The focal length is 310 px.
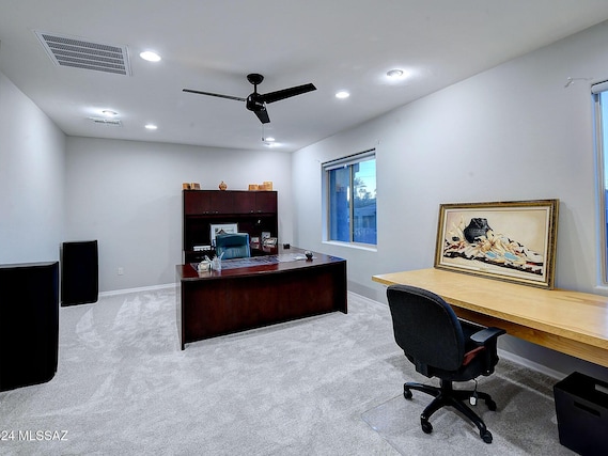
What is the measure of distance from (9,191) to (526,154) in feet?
15.5

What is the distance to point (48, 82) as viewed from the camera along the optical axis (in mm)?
3142

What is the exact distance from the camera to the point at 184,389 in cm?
241

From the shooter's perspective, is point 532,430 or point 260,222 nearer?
point 532,430

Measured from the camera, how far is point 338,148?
510 centimetres

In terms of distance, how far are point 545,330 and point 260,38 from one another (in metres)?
2.68

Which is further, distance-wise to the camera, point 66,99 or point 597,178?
point 66,99

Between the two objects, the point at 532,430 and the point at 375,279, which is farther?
the point at 375,279

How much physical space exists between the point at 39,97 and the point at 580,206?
5315 millimetres

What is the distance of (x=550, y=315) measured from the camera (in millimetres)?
1699

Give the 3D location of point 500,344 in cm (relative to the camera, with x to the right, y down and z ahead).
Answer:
(182, 107, 276)

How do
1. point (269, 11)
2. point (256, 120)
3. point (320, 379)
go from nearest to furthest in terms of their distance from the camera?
point (269, 11) < point (320, 379) < point (256, 120)

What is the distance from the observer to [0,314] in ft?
7.97

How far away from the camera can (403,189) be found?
3822 millimetres

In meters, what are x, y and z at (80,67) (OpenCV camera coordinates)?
(-1.98, -1.42, 2.82)

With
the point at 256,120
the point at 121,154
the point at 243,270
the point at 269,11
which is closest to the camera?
the point at 269,11

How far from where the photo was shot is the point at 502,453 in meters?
1.65

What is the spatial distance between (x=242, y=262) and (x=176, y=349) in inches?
48.8

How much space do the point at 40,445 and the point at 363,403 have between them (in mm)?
1985

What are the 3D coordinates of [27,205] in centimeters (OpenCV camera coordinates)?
(-298, -24, 346)

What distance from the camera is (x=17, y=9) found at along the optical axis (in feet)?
6.71

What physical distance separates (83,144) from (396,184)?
16.4 ft

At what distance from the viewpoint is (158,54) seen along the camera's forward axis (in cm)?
259
